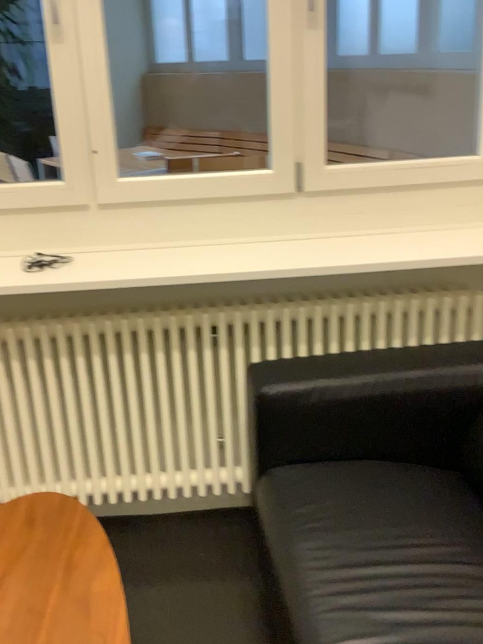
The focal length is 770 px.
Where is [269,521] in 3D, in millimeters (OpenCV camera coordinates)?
(66, 470, 1817)

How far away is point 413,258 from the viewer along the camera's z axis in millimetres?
2051

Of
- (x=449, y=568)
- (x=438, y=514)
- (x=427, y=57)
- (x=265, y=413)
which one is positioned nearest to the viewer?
(x=449, y=568)

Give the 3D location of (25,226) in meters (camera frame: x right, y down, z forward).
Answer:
(-0.65, -0.29, 2.28)

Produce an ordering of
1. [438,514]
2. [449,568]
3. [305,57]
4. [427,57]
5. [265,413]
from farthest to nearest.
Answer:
[427,57]
[305,57]
[265,413]
[438,514]
[449,568]

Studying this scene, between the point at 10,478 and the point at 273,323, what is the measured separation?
0.92 meters

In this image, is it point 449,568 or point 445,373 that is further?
point 445,373

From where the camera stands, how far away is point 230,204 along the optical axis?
7.54ft

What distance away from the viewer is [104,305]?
214cm

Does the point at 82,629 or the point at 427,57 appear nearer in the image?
the point at 82,629

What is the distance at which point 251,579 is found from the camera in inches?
88.0

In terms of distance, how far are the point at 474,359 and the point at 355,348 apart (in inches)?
13.0

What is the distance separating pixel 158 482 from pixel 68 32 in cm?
133

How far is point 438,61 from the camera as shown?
130 inches

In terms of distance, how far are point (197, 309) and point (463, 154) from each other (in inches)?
56.5

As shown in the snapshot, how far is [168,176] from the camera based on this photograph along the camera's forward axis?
228cm

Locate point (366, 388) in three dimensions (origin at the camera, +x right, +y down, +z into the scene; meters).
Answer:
(0.32, 0.17, 1.95)

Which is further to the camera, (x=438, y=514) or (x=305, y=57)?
(x=305, y=57)

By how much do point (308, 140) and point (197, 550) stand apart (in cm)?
128

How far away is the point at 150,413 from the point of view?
7.53 feet

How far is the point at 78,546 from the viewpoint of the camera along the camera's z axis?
1.73 meters

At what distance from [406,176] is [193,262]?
2.27ft

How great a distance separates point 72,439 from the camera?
228 centimetres
